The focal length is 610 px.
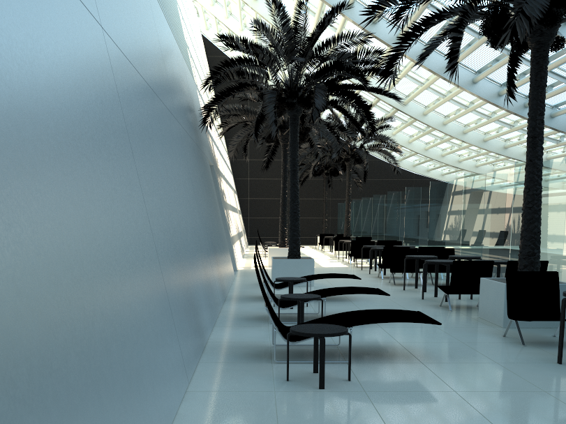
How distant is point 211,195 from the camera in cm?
1487

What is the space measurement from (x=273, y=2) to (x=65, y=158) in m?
12.5

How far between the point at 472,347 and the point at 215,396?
3.68 meters

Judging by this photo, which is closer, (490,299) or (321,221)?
(490,299)

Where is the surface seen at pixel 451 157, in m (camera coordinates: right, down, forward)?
(8.92, -2.83, 33.47)

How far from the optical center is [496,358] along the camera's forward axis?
6.81 metres

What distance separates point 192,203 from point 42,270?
7182 millimetres

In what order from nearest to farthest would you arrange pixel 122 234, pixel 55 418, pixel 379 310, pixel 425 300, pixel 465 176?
pixel 55 418 < pixel 122 234 < pixel 379 310 < pixel 425 300 < pixel 465 176

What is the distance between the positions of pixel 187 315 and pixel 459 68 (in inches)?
678

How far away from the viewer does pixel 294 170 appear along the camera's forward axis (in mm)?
15028

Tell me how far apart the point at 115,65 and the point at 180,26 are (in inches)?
505

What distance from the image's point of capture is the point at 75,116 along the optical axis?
388 centimetres

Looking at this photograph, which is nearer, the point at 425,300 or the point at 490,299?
the point at 490,299

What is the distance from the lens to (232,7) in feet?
105

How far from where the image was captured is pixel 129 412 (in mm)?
3371

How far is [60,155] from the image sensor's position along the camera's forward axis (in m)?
3.34

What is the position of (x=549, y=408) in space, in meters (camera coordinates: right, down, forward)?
(2.21, 1.62, 4.93)

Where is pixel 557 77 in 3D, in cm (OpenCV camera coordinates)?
(779, -374, 1833)

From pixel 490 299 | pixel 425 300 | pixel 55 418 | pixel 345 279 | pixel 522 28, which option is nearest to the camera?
pixel 55 418

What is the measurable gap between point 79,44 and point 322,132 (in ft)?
48.8

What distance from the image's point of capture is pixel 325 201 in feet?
120

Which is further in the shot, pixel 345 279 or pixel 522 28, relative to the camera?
pixel 345 279

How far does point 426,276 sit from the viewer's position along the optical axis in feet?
43.8
